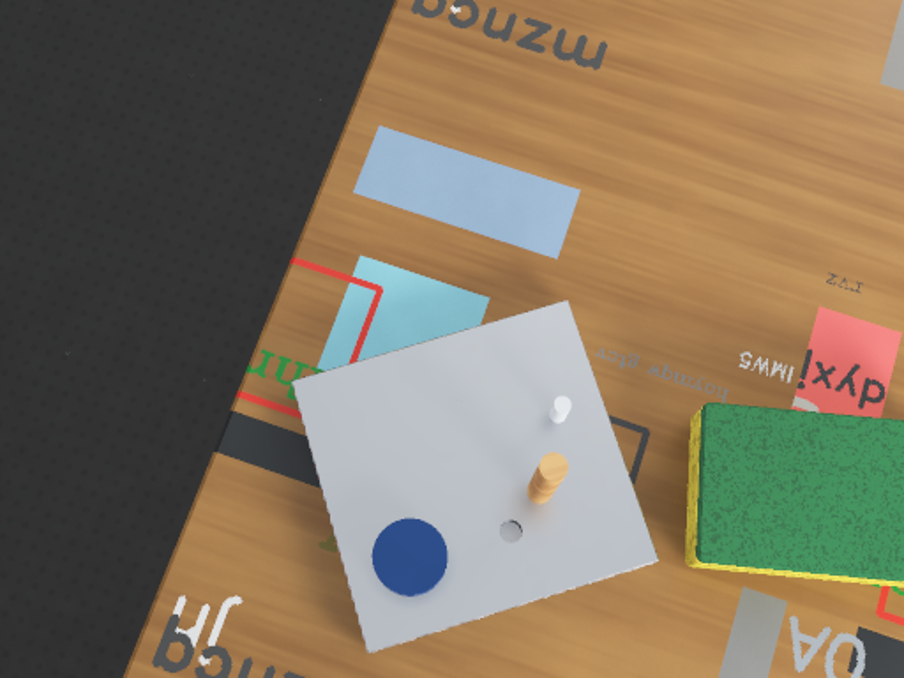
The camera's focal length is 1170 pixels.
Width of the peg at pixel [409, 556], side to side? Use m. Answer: Approx. 0.030 m
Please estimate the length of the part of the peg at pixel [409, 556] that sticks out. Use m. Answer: Approx. 0.012 m
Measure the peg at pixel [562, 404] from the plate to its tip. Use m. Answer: Approx. 0.020 m
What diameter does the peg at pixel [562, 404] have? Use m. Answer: Approx. 0.007 m
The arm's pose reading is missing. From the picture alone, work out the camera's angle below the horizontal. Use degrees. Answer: Approx. 75 deg
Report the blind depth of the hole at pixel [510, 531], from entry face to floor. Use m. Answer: Approx. 0.008 m
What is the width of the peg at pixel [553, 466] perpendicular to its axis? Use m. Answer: Approx. 0.011 m
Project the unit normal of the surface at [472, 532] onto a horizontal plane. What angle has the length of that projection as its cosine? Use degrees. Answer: Approx. 90 deg
